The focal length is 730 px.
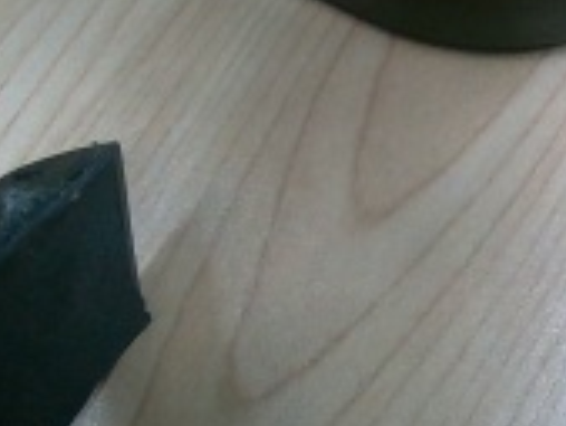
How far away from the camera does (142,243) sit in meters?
0.104

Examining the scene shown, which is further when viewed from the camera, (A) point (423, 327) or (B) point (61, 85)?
(B) point (61, 85)

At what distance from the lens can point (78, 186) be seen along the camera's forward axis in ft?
0.256

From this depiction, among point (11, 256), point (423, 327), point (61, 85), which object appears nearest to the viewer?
point (11, 256)

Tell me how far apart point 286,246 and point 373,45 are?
0.034 metres

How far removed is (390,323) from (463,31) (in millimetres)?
43

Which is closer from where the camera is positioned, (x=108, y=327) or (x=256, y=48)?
(x=108, y=327)

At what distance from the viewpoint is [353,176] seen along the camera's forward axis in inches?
4.01

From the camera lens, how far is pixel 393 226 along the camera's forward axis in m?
0.099

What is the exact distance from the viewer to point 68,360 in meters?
0.079

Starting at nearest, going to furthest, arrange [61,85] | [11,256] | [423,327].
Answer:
1. [11,256]
2. [423,327]
3. [61,85]

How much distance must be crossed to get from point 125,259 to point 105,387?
0.021 m

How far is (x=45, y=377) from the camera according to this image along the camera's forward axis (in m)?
0.076

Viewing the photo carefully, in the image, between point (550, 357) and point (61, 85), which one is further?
point (61, 85)

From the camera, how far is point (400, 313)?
94 mm

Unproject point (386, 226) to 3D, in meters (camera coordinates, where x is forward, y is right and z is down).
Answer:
(0.099, 0.014, 0.002)

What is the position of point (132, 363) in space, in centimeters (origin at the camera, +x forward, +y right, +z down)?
(9.8, -1.8, 1.9)

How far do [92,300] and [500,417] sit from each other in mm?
49

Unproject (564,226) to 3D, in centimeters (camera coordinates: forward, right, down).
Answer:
(9.4, 3.8, 0.2)

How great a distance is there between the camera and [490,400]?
89 millimetres

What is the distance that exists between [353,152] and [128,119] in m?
0.034

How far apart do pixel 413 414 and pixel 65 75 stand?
0.071 m

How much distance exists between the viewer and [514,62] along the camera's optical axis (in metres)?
0.104
